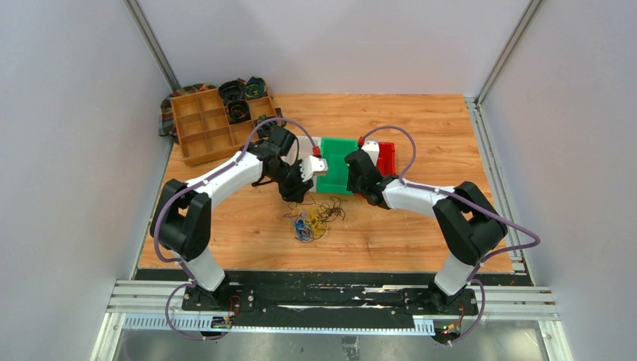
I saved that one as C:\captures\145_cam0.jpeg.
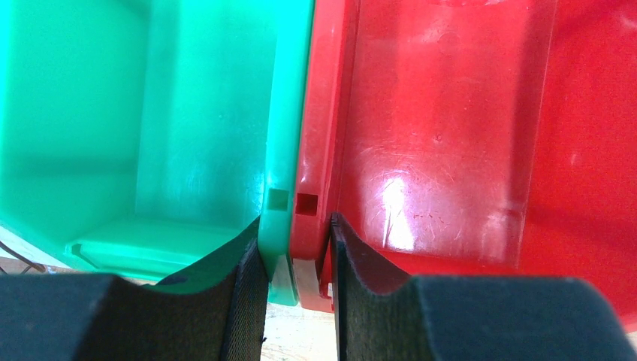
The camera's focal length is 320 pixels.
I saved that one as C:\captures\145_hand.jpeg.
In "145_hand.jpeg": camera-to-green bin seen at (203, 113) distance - 18.9 cm.
